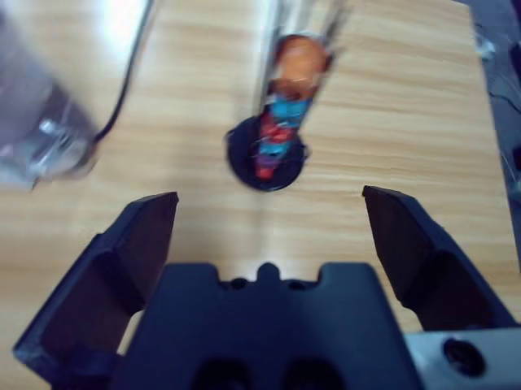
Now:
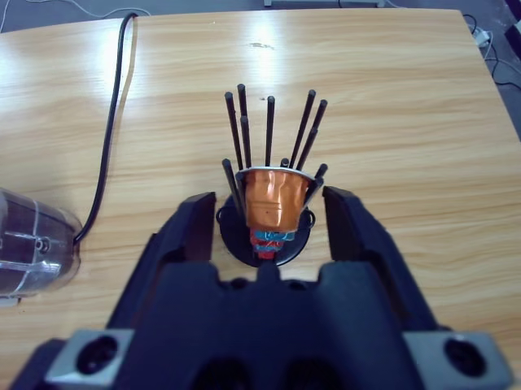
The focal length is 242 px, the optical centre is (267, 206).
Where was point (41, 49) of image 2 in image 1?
out of view
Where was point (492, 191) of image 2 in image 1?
[464, 161]
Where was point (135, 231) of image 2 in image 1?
[151, 140]
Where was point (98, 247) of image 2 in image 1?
[115, 149]
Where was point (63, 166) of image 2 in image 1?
[88, 73]
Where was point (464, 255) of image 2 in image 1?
[431, 208]
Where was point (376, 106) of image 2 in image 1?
[379, 72]
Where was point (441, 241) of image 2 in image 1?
[414, 193]
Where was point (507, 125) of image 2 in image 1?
[488, 110]
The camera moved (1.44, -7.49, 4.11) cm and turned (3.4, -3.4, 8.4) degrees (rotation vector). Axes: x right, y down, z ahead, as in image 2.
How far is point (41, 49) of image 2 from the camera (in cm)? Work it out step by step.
Match in image 1: out of view, so can't triangulate
Depth by eye ≈ 36.0 cm
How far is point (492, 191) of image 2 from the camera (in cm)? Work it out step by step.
Match in image 1: (464, 161)
Lens distortion: small
With the camera's turn undone = (464, 161) rotated by (-3.4, 3.4, -8.4) degrees = (478, 143)
Shift in y = 143 − 191 = -48 px
Pixels from centre = 143 − 206 = -63 px
Depth = (focal length × move down − pixels from centre × move ahead) ÷ shift = (242 × (-7.49) − (-63) × 4.11) ÷ (-48) = (-1812.58 − (-258.93)) ÷ (-48) = -1553.65 ÷ (-48) = 32.4 cm
